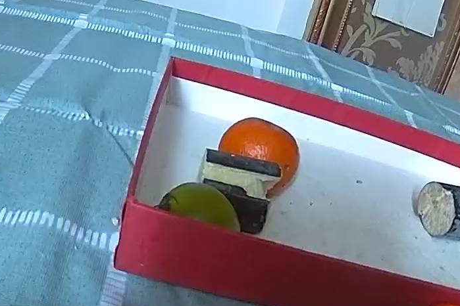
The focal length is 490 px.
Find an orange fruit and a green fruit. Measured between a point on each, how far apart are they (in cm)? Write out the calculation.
Orange fruit: pixel (251, 136), depth: about 24.7 cm
Green fruit: pixel (200, 201), depth: about 19.3 cm
Difference in the image plane: about 4.5 cm
Depth difference = 24.7 - 19.3 = 5.4 cm
Total distance = sqrt(difference in the image plane^2 + depth difference^2) = sqrt(4.5^2 + 5.4^2) = 7.0 cm
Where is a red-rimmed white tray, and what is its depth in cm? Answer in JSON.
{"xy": [343, 190], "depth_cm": 29.5}
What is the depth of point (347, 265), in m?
0.18
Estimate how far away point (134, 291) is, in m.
0.19
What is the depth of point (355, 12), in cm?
81.4
